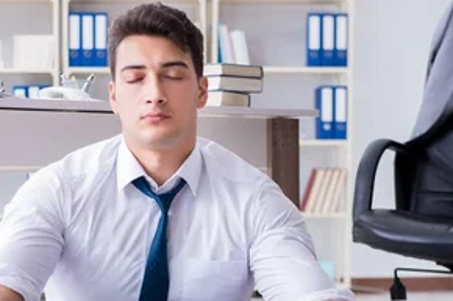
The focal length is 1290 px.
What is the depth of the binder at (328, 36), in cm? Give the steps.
Endpoints: (328, 13), (328, 66)
Real size ≈ 27.4 cm
Size in the image = 66 - 13 = 53 px
Depth = focal length * real size / size in the image = 1290 * 27.4 / 53 = 666.9 cm
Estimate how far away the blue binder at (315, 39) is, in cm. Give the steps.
Endpoints: (314, 12), (314, 67)
Real size ≈ 28.0 cm
Size in the image = 67 - 12 = 55 px
Depth = focal length * real size / size in the image = 1290 * 28.0 / 55 = 656.7 cm
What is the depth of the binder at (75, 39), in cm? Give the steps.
Endpoints: (74, 12), (74, 67)
Real size ≈ 27.6 cm
Size in the image = 67 - 12 = 55 px
Depth = focal length * real size / size in the image = 1290 * 27.6 / 55 = 647.3 cm
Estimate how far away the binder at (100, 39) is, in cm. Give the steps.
Endpoints: (101, 12), (100, 66)
Real size ≈ 27.1 cm
Size in the image = sqrt((101 - 100)^2 + (66 - 12)^2) = 54 px
Depth = focal length * real size / size in the image = 1290 * 27.1 / 54 = 647.4 cm
